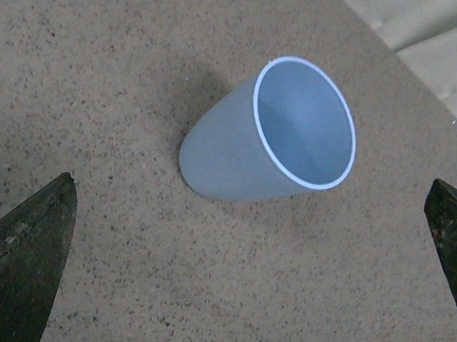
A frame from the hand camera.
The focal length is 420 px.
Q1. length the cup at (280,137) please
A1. It measures roughly 11.0 cm.

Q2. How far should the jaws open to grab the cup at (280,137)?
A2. I'd estimate 6.9 cm.

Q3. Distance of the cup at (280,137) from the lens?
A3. Estimated at 30.1 cm.

